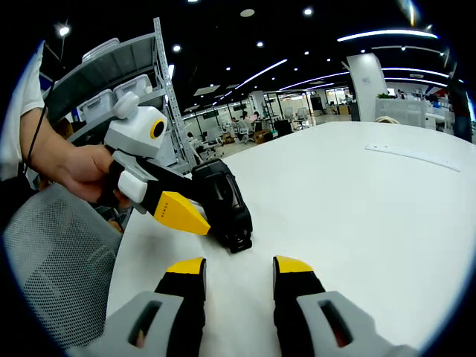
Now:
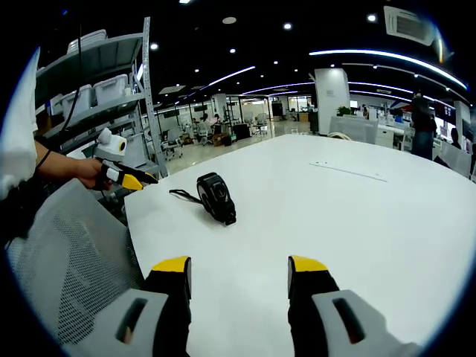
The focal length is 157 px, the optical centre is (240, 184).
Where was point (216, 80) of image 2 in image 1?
[250, 77]
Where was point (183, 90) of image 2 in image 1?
[218, 90]
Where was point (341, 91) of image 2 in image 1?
[376, 77]
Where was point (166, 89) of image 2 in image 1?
[200, 90]
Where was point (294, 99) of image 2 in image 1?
[332, 92]
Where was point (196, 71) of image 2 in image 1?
[228, 69]
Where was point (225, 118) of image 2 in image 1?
[265, 115]
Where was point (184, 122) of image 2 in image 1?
[224, 122]
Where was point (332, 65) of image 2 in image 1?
[363, 51]
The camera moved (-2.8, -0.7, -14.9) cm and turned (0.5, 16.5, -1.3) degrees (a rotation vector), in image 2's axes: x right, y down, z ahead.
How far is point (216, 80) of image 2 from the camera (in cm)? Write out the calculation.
Same point in image 1: (250, 77)
Lens distortion: too large to triangulate
Depth ≈ 474.3 cm
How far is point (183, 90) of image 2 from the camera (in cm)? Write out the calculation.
Same point in image 1: (218, 90)
Lens distortion: too large to triangulate
Depth ≈ 475.8 cm
